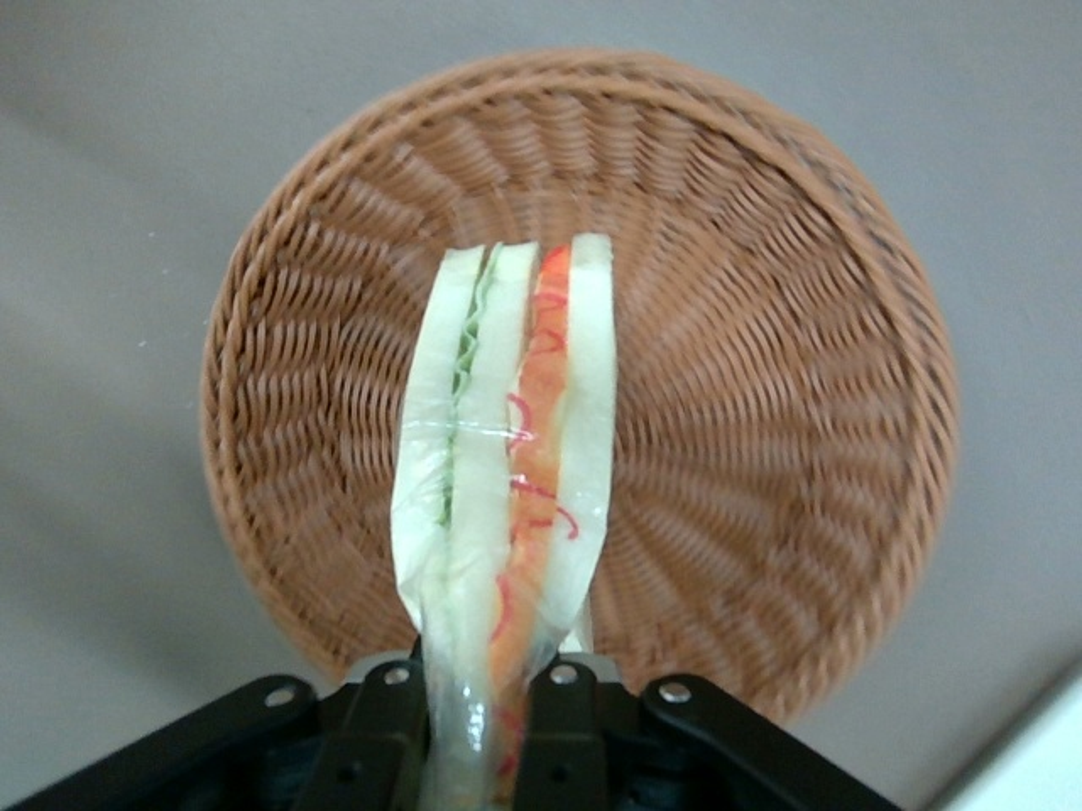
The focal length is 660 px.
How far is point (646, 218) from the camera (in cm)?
27.0
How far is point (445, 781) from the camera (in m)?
0.108
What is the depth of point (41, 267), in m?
0.312
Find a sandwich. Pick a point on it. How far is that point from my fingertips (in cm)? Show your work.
Where the fingertips would meet: at (496, 624), depth ≈ 16.3 cm
Sandwich: at (506, 490), depth ≈ 13.4 cm
Ahead = object depth - fingertip depth = 13.4 - 16.3 = -2.9 cm
Right of the fingertips ≈ 0.4 cm
Down from the fingertips ≈ -3.7 cm
Distance = √(ahead² + right² + down²) = √((-2.9)² + 0.4² + (-3.7)²) = 4.7 cm
